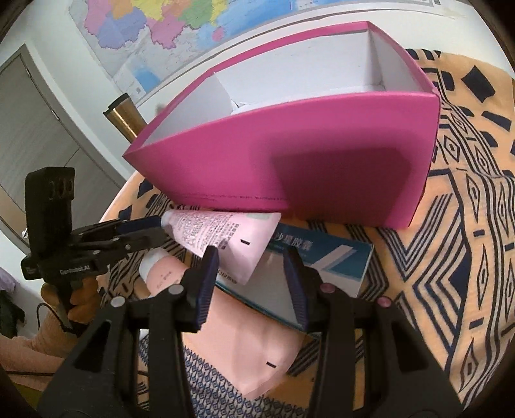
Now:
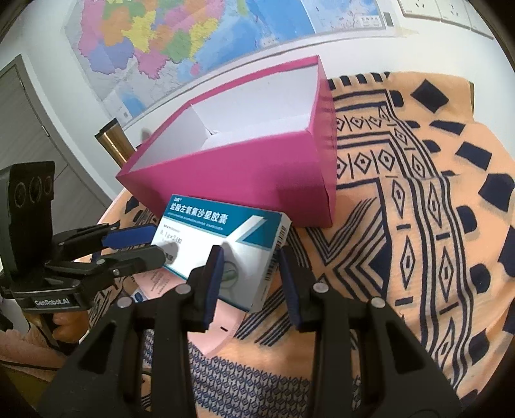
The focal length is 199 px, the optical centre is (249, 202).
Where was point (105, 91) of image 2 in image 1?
[115, 67]
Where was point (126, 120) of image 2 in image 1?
[139, 96]
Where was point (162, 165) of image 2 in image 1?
[182, 136]
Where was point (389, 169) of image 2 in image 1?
[457, 160]
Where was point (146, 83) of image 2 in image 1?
[160, 53]
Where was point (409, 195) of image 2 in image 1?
[483, 194]
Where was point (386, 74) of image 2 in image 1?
[437, 53]
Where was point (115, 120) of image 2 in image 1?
[126, 94]
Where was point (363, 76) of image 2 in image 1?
[414, 51]
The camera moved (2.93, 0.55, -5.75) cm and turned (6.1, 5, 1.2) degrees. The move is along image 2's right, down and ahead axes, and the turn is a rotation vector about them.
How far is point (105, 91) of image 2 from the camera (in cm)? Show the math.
Match in image 1: (115, 67)
Lens distortion: too large to triangulate
Depth ≈ 50.0 cm
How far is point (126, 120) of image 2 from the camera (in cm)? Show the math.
Match in image 1: (139, 96)
Lens distortion: too large to triangulate
Depth ≈ 59.2 cm
